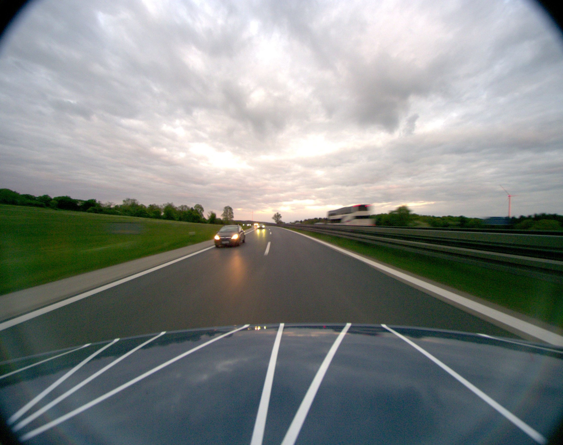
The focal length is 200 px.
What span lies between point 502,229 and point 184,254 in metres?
26.9

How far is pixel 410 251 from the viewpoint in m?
6.22

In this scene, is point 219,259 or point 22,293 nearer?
point 22,293

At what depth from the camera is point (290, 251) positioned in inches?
436

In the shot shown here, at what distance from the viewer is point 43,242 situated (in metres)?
15.6

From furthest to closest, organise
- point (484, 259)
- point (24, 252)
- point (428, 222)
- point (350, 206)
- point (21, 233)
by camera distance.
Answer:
point (428, 222), point (350, 206), point (21, 233), point (24, 252), point (484, 259)

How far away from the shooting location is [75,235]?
67.8 ft

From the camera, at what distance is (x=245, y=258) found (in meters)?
9.60

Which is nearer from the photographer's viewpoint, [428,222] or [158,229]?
[428,222]

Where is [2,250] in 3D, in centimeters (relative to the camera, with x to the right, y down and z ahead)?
(-1788, 164, 1264)

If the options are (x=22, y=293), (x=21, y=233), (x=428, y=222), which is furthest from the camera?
(x=428, y=222)

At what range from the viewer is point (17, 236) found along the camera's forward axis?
17.7 metres

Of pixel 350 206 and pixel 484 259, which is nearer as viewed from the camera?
pixel 484 259

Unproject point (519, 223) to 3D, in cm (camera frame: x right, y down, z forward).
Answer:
(2093, -13, 1747)

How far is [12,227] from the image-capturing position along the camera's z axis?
21.8m

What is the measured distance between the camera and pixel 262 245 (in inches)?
567

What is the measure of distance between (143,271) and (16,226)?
29301mm

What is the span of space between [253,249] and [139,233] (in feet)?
22.9

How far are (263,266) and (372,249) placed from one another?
5.61 m

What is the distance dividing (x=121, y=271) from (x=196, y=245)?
8.19m

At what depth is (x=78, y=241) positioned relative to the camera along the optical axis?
1719cm

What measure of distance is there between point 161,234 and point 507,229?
39055 mm

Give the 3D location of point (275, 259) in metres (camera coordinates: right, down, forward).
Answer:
(-0.31, 1.56, 8.80)
